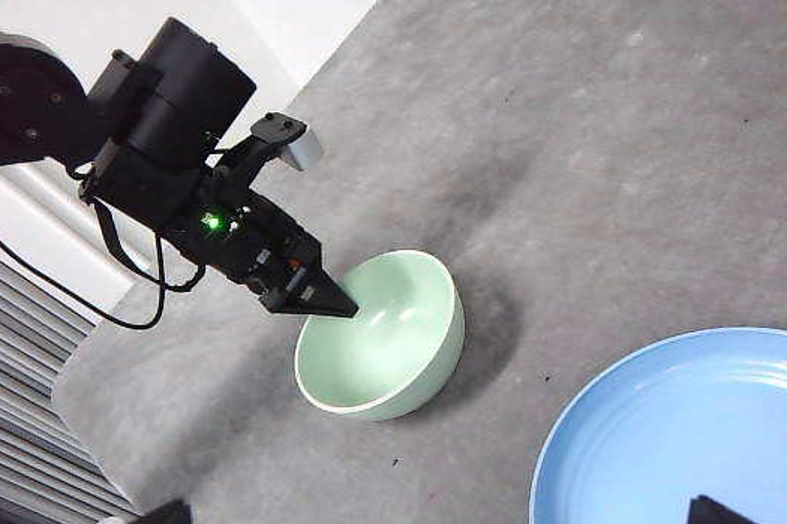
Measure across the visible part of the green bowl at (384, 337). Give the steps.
Actual size ≈ 13.2 cm
Edges: (326, 410), (446, 268)
Size in the image = √((446 - 326)² + (410 - 268)²) = 186 px
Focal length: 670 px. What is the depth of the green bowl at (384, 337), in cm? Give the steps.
Distance from the camera = focal length · actual size / size in the image = 670 · 13.2 / 186 = 47.5 cm
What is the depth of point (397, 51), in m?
0.80
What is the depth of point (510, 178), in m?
0.58
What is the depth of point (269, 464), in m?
0.54
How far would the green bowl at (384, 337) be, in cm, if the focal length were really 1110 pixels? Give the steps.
Distance from the camera = focal length · actual size / size in the image = 1110 · 13.2 / 186 = 78.8 cm
